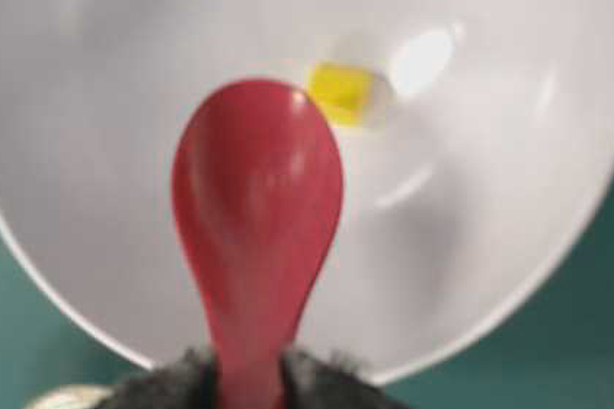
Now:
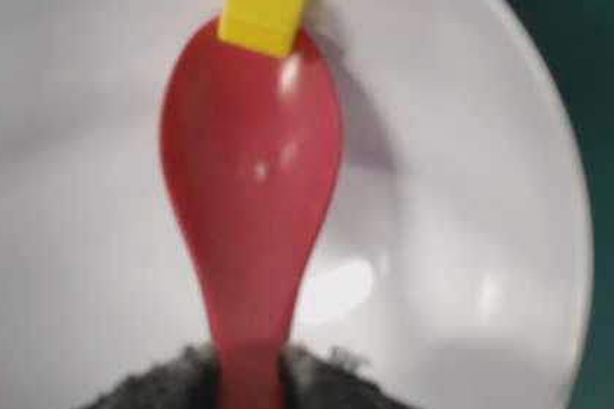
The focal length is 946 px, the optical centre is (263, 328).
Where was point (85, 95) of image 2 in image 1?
out of view
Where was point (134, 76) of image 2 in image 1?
out of view
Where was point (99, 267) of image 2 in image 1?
[211, 11]
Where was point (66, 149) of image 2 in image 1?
out of view
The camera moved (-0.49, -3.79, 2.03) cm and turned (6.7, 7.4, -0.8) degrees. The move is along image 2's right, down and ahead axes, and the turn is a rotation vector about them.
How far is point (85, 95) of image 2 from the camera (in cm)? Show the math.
In image 1: out of view, so can't triangulate
Depth: about 21.0 cm
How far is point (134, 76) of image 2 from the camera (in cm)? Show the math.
In image 1: out of view, so can't triangulate
Depth: about 21.0 cm
